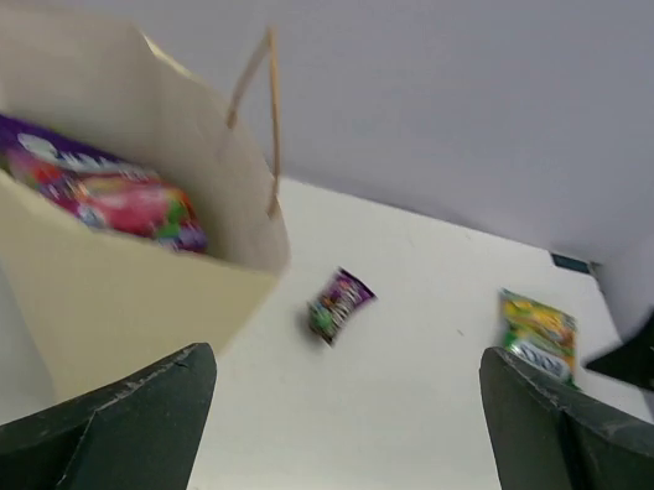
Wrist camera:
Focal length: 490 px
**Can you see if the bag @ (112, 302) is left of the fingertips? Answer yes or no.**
yes

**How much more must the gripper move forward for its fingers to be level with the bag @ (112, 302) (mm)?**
103

